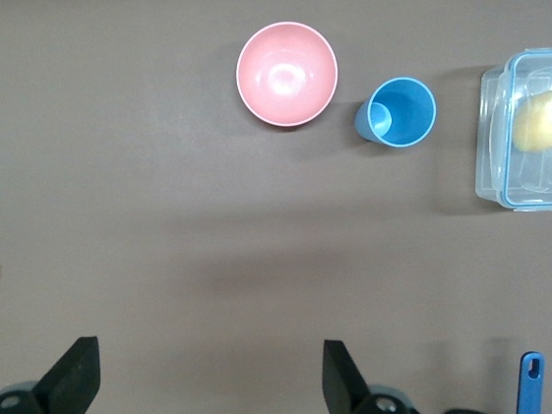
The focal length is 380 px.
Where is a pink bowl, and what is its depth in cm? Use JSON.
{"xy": [286, 64], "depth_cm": 53.9}
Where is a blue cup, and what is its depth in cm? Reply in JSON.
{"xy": [398, 116], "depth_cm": 53.6}
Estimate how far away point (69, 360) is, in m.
0.13
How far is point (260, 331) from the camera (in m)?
0.60
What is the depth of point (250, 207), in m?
0.58
